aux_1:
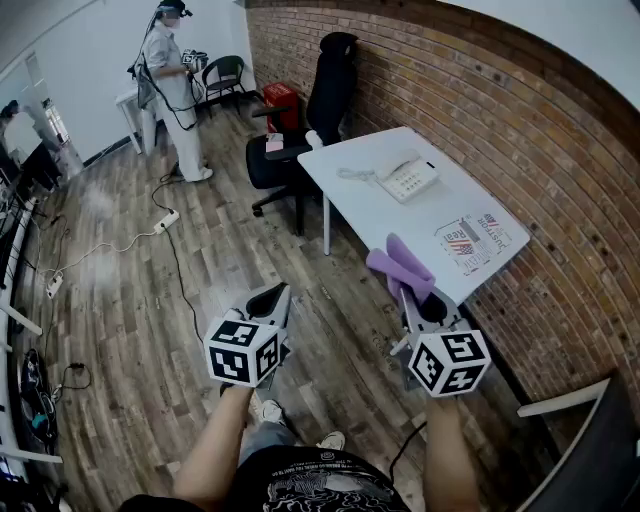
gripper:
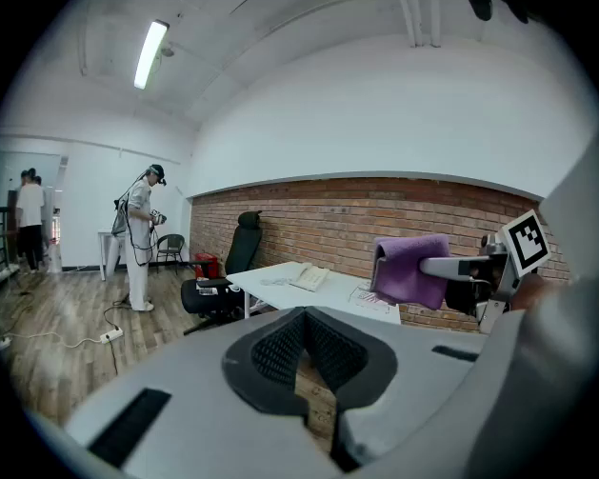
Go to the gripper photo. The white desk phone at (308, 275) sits 75.1 centimetres from the camera.
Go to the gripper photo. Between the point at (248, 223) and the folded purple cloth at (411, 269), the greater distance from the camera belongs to the point at (248, 223).
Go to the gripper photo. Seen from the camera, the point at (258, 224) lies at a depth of 128.9 centimetres.
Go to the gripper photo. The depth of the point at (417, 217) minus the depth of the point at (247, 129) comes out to -66.1 centimetres.
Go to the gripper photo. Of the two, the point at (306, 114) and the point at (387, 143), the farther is the point at (306, 114).
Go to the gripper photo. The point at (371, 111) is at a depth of 71.1 centimetres.
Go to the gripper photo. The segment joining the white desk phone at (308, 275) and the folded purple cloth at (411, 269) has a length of 59.4 centimetres.
